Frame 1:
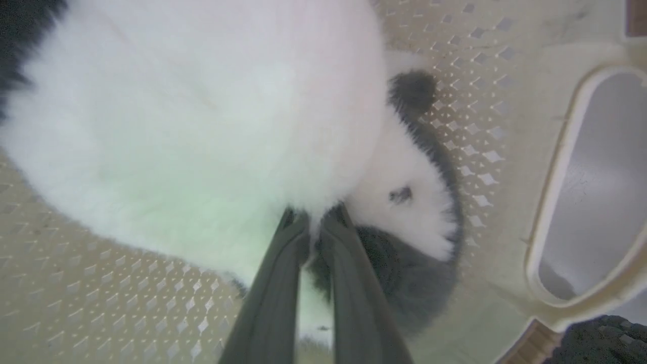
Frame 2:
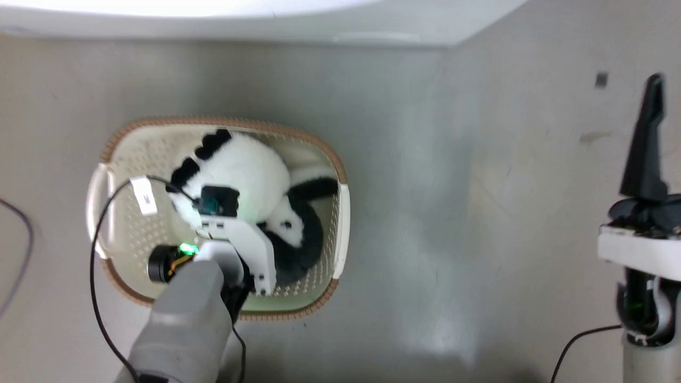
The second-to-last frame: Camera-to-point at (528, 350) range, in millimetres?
106 millimeters

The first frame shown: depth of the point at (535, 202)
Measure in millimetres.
116 millimeters

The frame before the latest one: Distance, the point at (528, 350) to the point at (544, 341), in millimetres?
8 millimeters

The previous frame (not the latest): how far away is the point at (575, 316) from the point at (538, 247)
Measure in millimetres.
31 millimeters

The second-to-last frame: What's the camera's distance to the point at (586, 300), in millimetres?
96 millimeters

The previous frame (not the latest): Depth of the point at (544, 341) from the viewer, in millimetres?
104 millimeters

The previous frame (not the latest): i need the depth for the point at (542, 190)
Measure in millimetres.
112 millimeters

